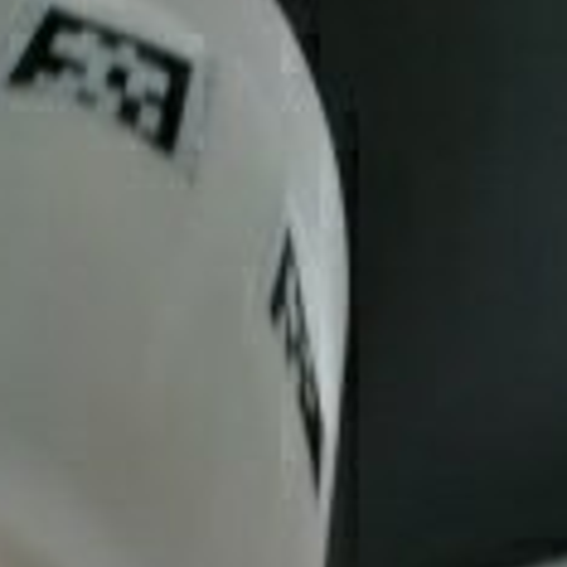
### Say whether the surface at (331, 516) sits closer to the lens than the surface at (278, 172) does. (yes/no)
No

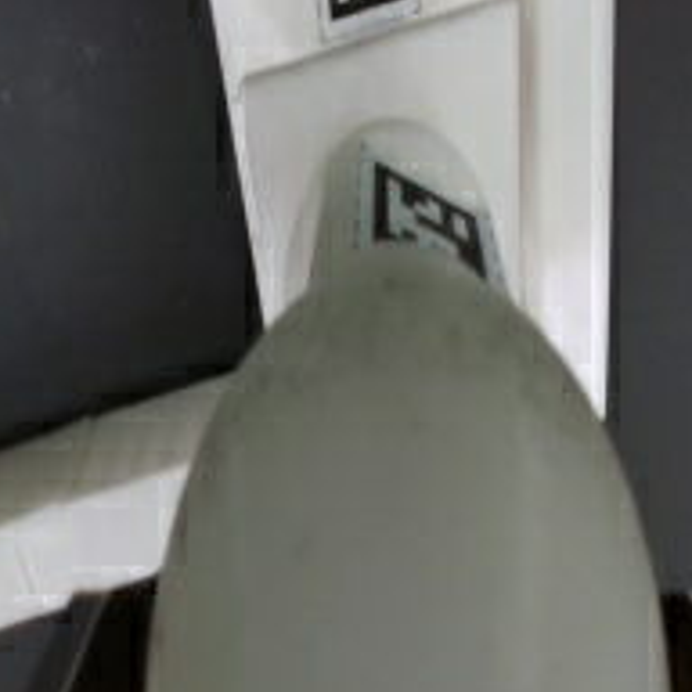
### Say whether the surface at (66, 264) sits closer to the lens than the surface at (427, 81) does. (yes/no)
No

